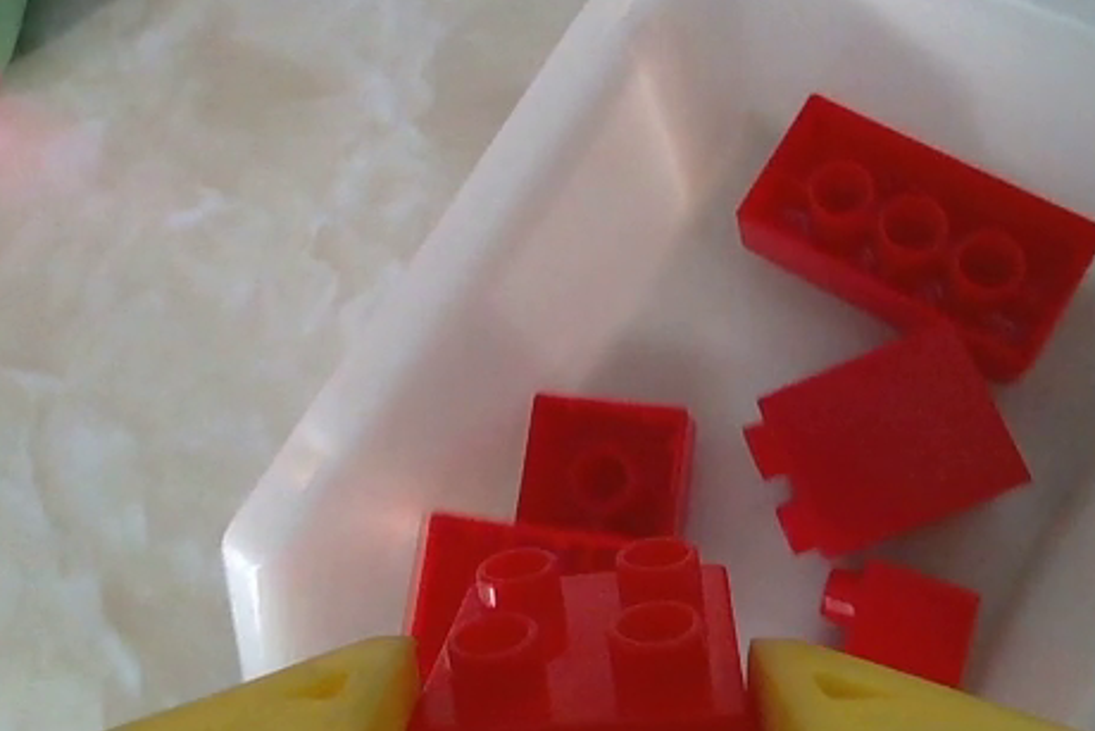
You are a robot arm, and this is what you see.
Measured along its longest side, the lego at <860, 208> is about 63 mm.
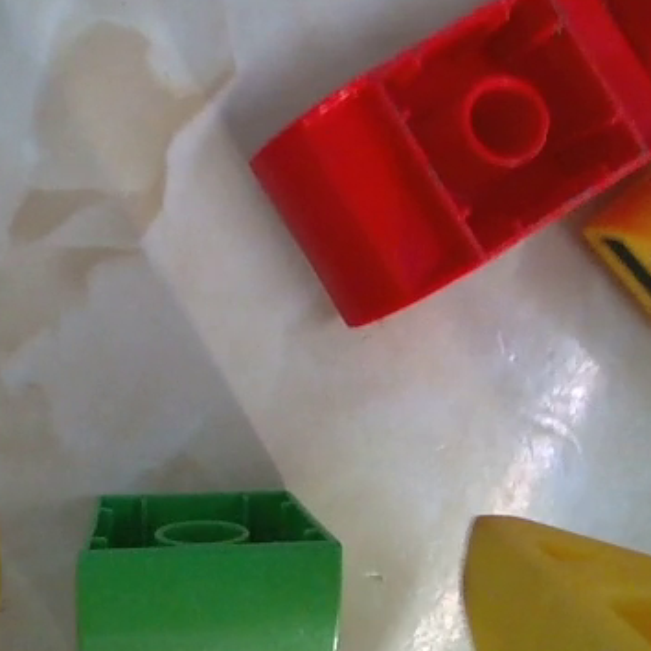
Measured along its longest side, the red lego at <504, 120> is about 60 mm.
